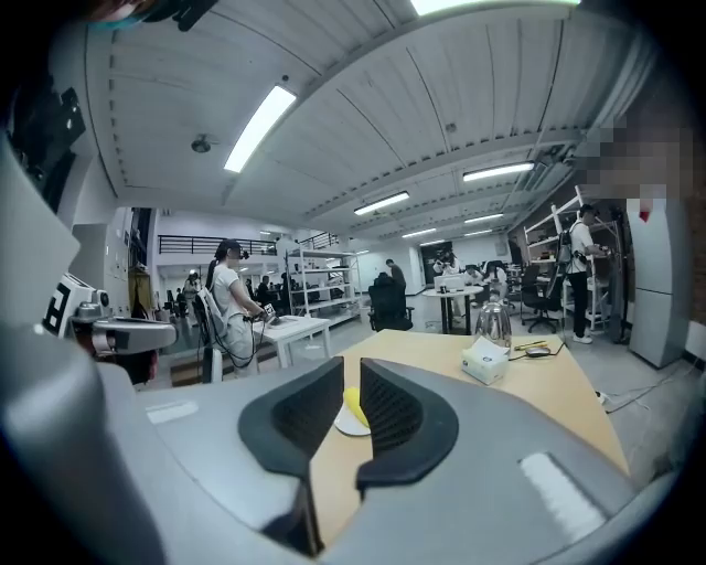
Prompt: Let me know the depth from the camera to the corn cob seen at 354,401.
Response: The corn cob seen at 354,401 is at a depth of 0.40 m.

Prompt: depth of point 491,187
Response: Point 491,187 appears at a camera distance of 2.91 m.

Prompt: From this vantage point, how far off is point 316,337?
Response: Relative to the camera, point 316,337 sits at a depth of 3.37 m.

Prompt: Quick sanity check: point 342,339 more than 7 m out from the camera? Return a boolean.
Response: False

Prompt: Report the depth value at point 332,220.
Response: Point 332,220 has a depth from the camera of 4.45 m.

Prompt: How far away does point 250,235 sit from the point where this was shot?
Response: The camera depth at point 250,235 is 7.30 m.

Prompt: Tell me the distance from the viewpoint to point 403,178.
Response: Point 403,178 appears at a camera distance of 2.43 m.

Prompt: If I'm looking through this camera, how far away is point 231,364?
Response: Point 231,364 is at a depth of 1.88 m.

